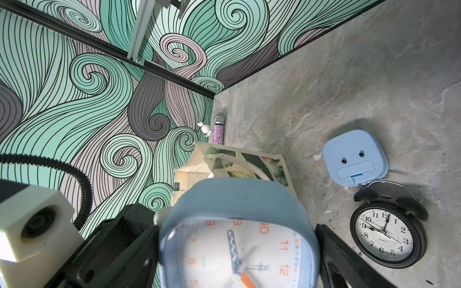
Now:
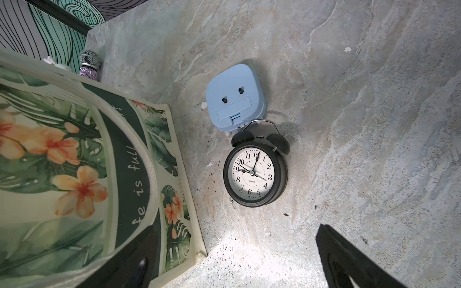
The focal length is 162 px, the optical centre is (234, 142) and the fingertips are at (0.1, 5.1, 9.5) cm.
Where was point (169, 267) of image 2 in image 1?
out of view
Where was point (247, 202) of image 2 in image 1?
[380, 260]
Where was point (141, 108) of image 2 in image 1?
[268, 162]
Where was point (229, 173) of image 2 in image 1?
[356, 228]
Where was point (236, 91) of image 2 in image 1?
[356, 155]
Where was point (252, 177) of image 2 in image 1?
[383, 237]
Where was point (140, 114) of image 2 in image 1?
[270, 168]
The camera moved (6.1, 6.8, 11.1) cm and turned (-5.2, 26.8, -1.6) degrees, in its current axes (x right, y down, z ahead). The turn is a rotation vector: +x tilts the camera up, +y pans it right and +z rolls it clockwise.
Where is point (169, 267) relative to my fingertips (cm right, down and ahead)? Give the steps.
In image 1: out of view, so can't triangulate
Estimated depth ~ 21.5 cm
Right of the camera ~ -8.7 cm
Down from the camera ~ 15.6 cm
Offset = (right, down, depth) - fingertips = (-8.7, 15.6, 21.5) - (0.1, 5.1, 9.5) = (-8.8, 10.5, 12.0) cm
Would closing now pinch that exact spot? no
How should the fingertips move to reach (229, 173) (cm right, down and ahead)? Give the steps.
In image 1: (356, 228)
Lens distortion: small
Corrected for the turn = (356, 228) rotated by (5.2, -26.8, 1.6) degrees = (259, 198)
Shift in x = 259 - 229 = 30 px
Pixels from centre = 259 - 234 = 25 px
Depth = (focal length * move right - pixels from centre * move ahead) / shift = (162 * 6.1 - 25 * 11.1) / 30 = (988.2 - 277.5) / 30 = 710.7 / 30 = 23.7 cm
Right of the camera ~ -0.7 cm
Down from the camera ~ 4.2 cm
Offset = (right, down, depth) - fingertips = (-0.7, 4.2, 23.7) - (0.1, 5.1, 9.5) = (-0.8, -0.9, 14.2) cm
Would closing now pinch that exact spot? no
